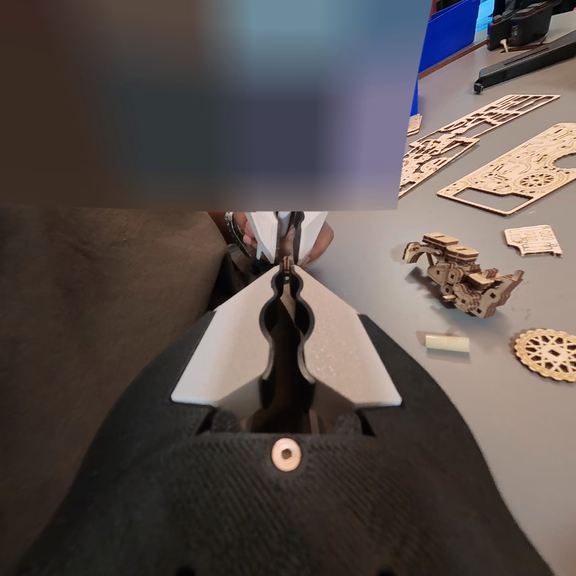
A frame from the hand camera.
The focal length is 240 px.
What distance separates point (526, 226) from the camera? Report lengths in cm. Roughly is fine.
About 21 centimeters

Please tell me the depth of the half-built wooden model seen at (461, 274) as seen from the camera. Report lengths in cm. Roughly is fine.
About 17 centimeters

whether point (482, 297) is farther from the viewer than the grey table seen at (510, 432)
Yes

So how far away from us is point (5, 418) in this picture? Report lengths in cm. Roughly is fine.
About 10 centimeters

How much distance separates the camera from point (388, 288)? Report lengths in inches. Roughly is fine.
About 9 inches

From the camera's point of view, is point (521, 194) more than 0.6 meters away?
No

